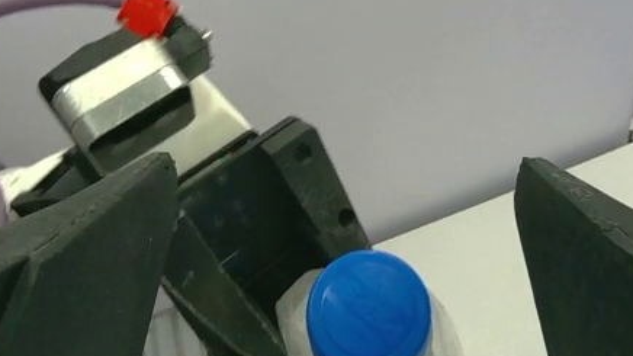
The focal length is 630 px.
### If a sensor reports each object's distance from the lens in meters, which reading would be lower, the short bottle seen at <372, 342> or the red cap seen at <145, 13>?
The short bottle

### In image pixel coordinates, with x growing rightward, does the red cap seen at <145, 13> have a smaller x value than the short bottle seen at <372, 342>?
Yes

### If the photo were read like a map with north at the top, which of the short bottle seen at <372, 342> or the red cap seen at <145, 13> would be further north?
The red cap

### Cropping slivers off the image's upper edge, which object is lost sooner, the red cap seen at <145, 13> or the short bottle seen at <372, 342>?
The red cap

### In a mirror-image copy of this photo, is the short bottle seen at <372, 342> to the right or left of the red cap seen at <145, 13>?
Left

